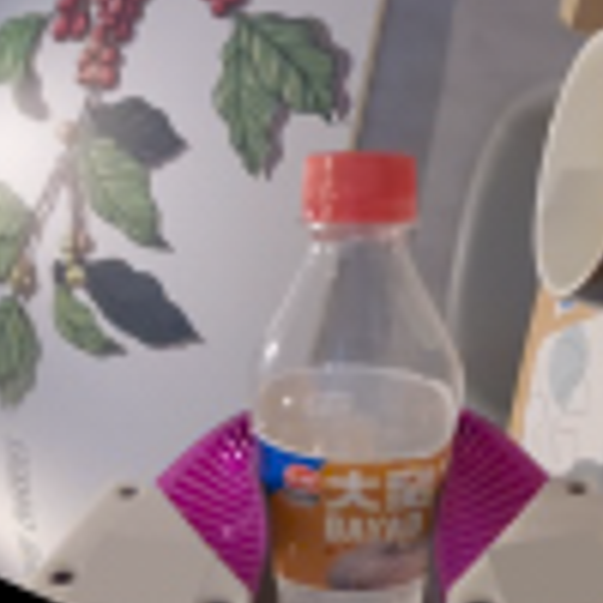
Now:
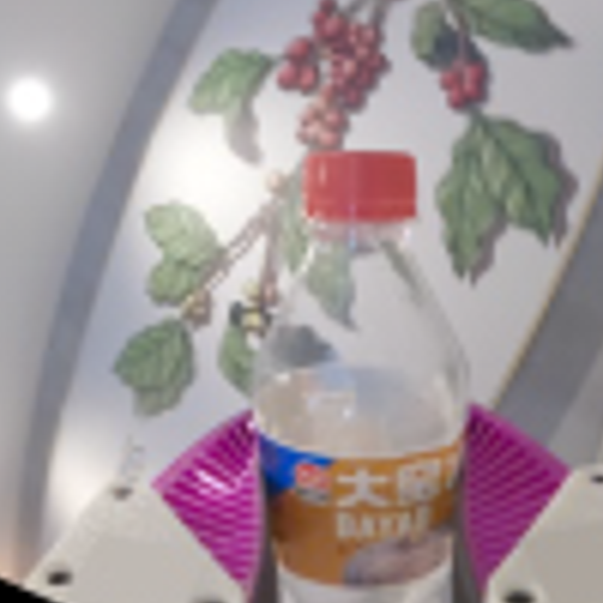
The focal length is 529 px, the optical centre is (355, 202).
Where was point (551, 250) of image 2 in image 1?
[337, 126]
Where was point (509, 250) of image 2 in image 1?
[296, 136]
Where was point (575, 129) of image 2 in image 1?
[340, 8]
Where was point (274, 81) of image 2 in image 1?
[49, 36]
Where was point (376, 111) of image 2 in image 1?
[146, 38]
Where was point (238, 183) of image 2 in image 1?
[32, 143]
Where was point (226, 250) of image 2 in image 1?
[35, 212]
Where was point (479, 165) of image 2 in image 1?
[250, 63]
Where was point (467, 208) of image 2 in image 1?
[246, 105]
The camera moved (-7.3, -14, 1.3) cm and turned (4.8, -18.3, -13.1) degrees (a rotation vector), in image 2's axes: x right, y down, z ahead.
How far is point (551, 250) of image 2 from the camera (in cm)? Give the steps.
Same point in image 1: (337, 126)
Lens distortion: too large to triangulate
Estimated depth ≈ 110.5 cm
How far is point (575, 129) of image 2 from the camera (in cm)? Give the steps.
Same point in image 1: (340, 8)
Lens distortion: too large to triangulate
Estimated depth ≈ 111.4 cm
